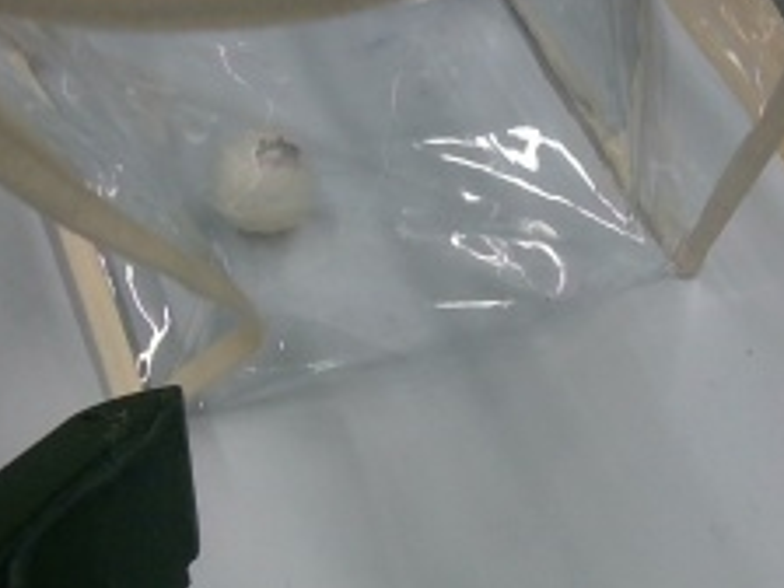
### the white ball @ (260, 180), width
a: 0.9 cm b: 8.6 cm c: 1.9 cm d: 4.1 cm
d

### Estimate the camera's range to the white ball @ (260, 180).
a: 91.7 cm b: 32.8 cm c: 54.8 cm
b

